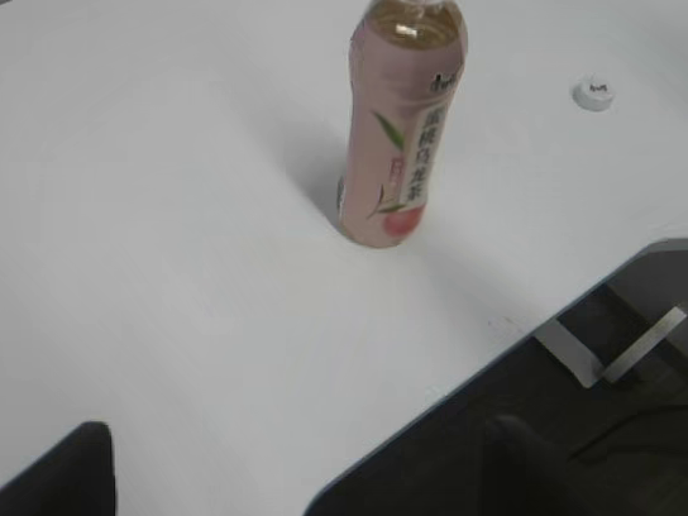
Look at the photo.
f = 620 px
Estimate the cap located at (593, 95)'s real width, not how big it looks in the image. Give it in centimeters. Somewhere near 3.0 centimeters.
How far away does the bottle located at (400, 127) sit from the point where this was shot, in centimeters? Depth: 32.5 centimeters.
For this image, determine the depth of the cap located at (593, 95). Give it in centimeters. About 47.5 centimeters.
